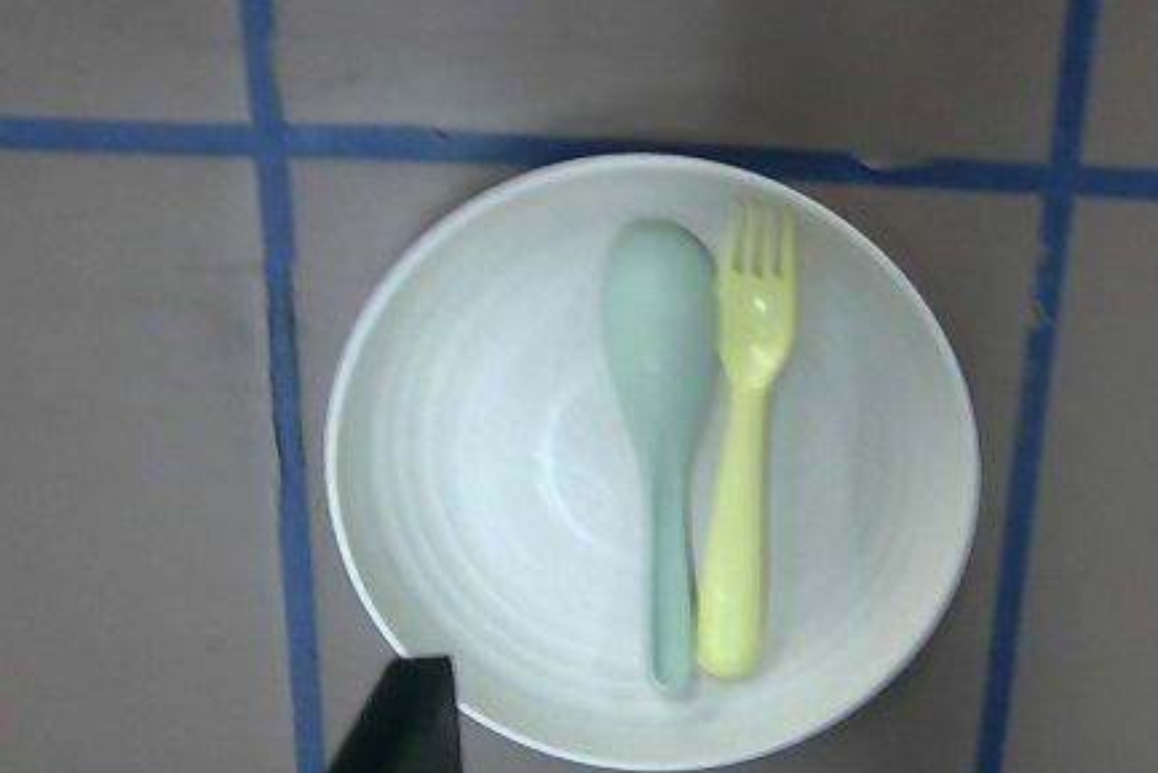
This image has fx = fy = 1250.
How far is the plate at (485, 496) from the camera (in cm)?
37.9
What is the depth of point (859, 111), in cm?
37.5
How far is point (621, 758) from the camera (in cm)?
40.8
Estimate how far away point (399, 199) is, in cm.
37.7
